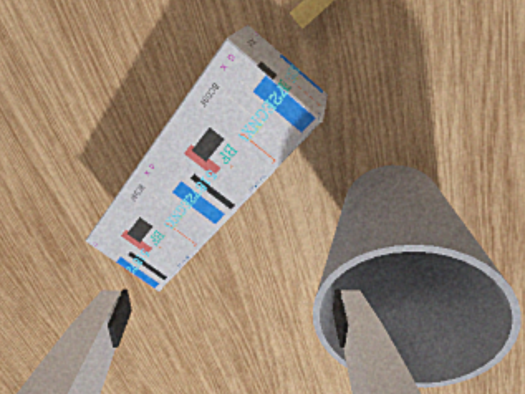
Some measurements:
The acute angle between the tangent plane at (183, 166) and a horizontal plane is 0 deg.
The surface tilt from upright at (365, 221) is 8 deg.
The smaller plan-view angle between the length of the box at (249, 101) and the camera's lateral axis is 52 deg.
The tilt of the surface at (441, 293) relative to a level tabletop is 82 deg.
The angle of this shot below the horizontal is 57 deg.
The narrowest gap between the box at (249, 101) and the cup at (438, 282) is 43 millimeters.
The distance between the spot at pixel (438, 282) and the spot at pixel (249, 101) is 140 millimeters.
